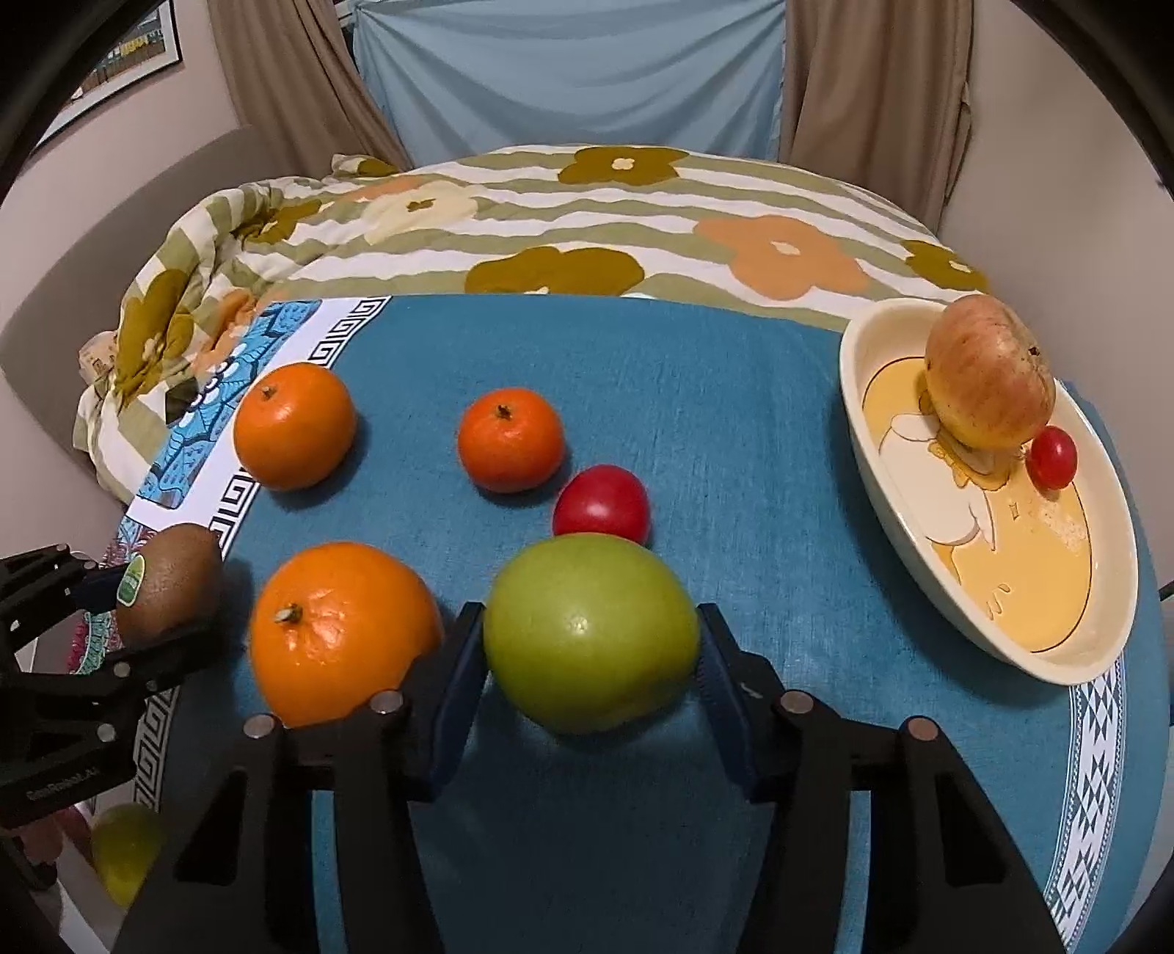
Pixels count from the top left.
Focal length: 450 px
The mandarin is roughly four centimetres across.
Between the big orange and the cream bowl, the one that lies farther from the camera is the cream bowl.
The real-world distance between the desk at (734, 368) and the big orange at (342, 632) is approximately nineteen centimetres.
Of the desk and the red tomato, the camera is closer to the red tomato.
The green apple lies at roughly nine centimetres from the camera.
